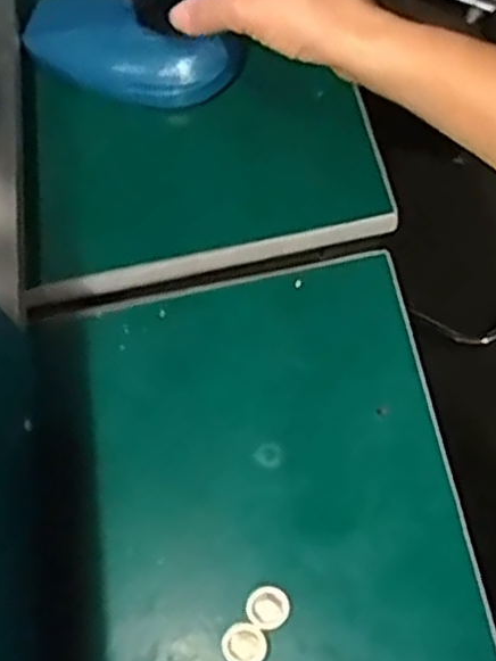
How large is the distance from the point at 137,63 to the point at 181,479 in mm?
302

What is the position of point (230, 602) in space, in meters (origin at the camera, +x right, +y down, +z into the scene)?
(-0.008, 0.135, 0.414)

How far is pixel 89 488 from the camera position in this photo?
0.446 metres

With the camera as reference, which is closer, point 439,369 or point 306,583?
point 306,583

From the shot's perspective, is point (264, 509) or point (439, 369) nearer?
point (264, 509)

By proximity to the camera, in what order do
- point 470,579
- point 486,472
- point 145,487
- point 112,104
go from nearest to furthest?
point 470,579
point 145,487
point 112,104
point 486,472

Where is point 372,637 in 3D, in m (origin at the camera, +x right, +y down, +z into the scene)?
(0.060, 0.149, 0.395)

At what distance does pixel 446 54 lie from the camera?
1.338 ft

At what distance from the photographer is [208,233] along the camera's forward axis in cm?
63.0

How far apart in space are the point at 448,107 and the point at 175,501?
247 mm

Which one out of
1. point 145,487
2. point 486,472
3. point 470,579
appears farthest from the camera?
point 486,472

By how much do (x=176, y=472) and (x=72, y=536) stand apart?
0.061 meters

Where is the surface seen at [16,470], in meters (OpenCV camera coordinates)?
(-0.115, 0.071, 0.434)

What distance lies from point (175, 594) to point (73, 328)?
168 millimetres

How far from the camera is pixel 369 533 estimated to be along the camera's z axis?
16.55 inches

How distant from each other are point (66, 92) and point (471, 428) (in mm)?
635

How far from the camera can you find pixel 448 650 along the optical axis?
0.383m

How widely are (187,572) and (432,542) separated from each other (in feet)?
0.410

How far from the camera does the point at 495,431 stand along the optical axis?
1.021 m

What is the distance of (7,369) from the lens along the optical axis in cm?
45.5

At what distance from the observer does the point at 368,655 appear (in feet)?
1.285

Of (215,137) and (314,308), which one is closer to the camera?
(314,308)

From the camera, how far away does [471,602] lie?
39.2 centimetres
